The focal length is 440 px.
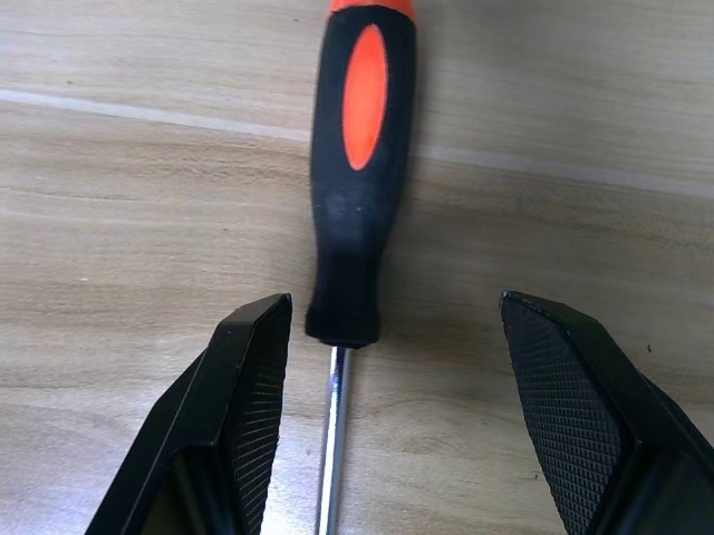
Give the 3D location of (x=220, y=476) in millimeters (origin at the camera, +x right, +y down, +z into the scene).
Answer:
(-19, 29, 60)

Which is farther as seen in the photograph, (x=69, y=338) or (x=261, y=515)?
(x=69, y=338)

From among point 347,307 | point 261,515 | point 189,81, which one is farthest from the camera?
point 189,81

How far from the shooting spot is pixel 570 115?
13.3 centimetres

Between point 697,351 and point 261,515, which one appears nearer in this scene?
point 261,515

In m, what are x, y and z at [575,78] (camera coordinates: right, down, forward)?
(0.068, -0.059, 0.134)

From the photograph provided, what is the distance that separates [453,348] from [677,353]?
6.7 cm

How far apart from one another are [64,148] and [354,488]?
5.17 inches

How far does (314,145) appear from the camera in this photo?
0.375ft

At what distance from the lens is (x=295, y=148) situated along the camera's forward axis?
130mm

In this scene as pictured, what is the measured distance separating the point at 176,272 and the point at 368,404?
67mm

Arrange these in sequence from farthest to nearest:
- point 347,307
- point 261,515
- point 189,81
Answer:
point 189,81
point 347,307
point 261,515

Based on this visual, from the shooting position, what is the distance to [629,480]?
6.0 cm

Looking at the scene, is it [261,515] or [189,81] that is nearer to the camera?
[261,515]

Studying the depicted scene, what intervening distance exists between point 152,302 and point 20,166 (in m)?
0.06

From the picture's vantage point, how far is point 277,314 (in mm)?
103

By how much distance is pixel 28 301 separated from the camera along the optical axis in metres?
0.13

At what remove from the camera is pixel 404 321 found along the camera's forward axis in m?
0.13

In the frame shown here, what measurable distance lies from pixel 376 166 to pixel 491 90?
0.05m

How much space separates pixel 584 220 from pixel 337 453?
9.9 centimetres

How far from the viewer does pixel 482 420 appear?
125 mm

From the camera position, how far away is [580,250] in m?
0.13

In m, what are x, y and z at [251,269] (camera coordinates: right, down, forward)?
(-0.030, 0.000, 0.127)
